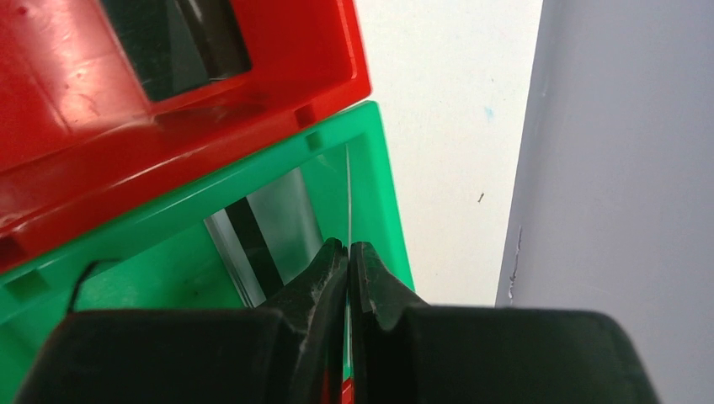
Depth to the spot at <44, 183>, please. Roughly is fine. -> 4in
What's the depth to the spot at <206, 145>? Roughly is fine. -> 4in
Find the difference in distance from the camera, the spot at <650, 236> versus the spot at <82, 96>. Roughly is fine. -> 8in
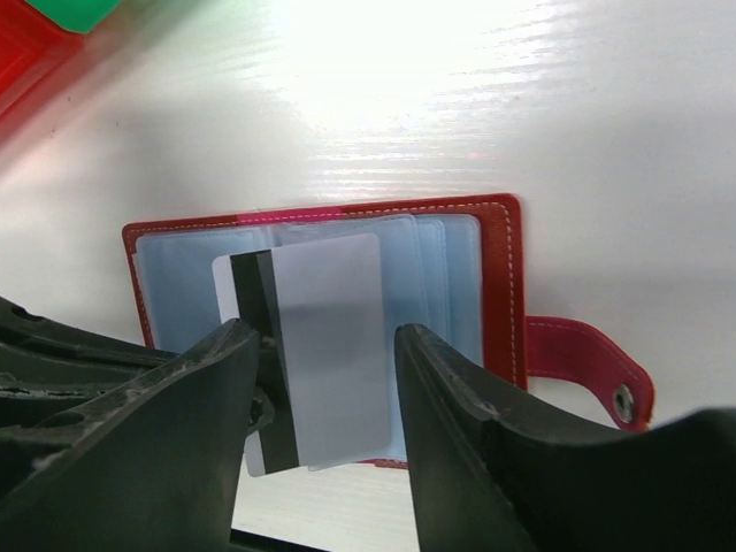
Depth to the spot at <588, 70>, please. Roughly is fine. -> 6in
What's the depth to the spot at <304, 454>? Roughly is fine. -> 7in
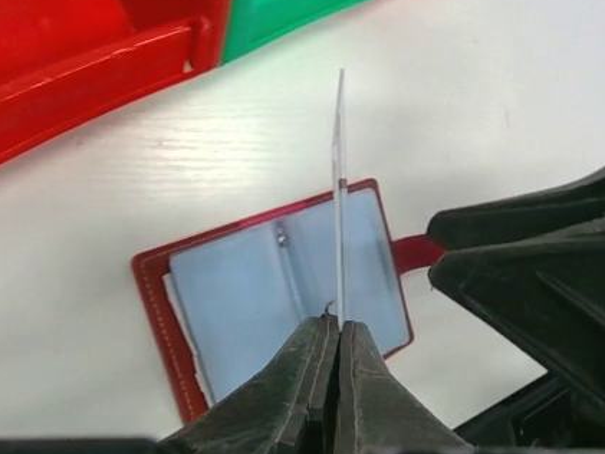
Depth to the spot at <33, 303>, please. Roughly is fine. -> 9in
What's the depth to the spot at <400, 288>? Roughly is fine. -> 15in
